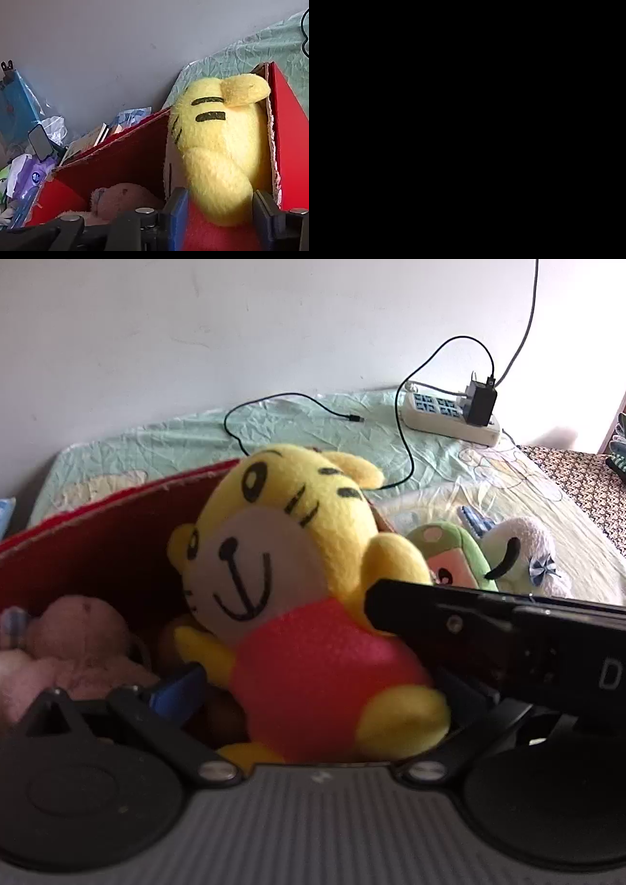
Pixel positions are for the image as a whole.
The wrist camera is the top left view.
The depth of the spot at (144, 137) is thirty-two centimetres.
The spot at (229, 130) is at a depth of eighteen centimetres.
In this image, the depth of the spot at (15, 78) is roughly eighty-nine centimetres.
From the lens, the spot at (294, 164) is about nineteen centimetres away.
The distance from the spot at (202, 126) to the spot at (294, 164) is six centimetres.
